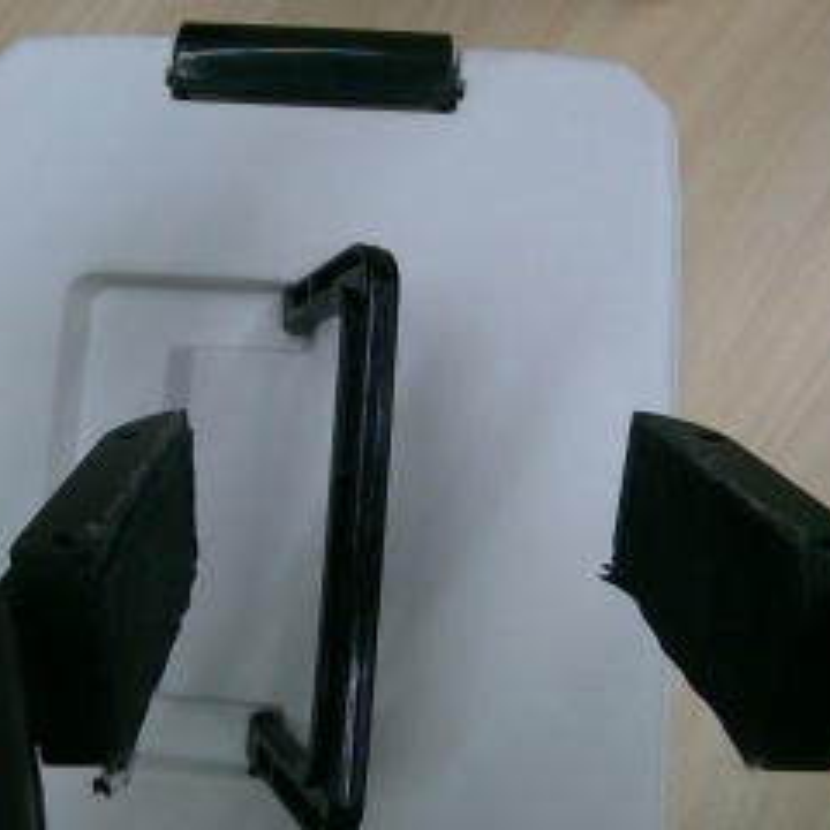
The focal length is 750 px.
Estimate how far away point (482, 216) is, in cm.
17.6
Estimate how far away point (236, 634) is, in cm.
16.8
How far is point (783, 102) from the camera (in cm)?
20.2
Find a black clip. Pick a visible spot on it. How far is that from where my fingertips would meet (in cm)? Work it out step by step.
Where the fingertips would meet: at (406, 465), depth ~ 11.4 cm
Black clip: at (316, 67), depth ~ 17.7 cm
Forward = object depth - fingertip depth = 17.7 - 11.4 = 6.3 cm
Right of the fingertips ~ -1.6 cm
Down from the fingertips ~ -9.0 cm
Total distance = sqrt(forward**2 + right**2 + down**2) = sqrt(6.3**2 + (-1.6)**2 + (-9.0)**2) = 11.1 cm
